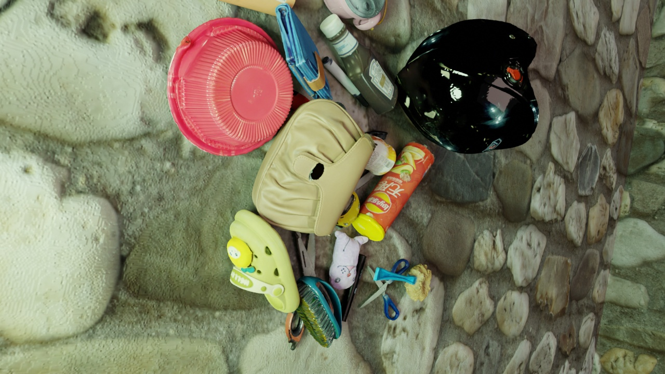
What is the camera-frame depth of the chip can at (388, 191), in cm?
93.7
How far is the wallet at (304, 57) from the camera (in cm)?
71.0
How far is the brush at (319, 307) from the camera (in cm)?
81.3
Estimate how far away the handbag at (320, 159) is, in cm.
72.1
